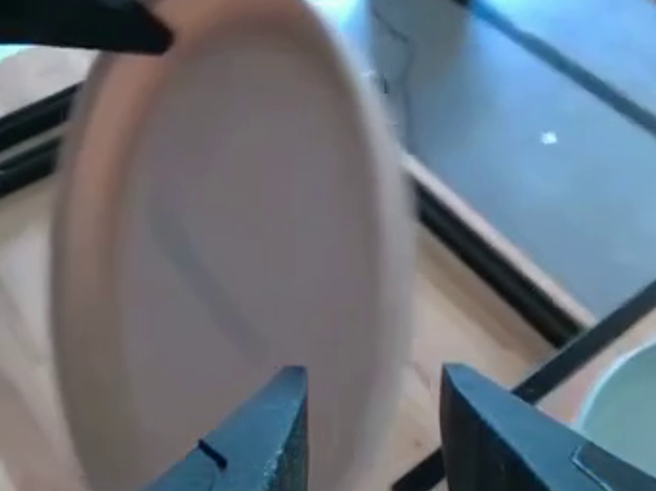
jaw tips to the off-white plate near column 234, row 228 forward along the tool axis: 9 centimeters.
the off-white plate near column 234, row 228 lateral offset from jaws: Left by 4 centimeters.
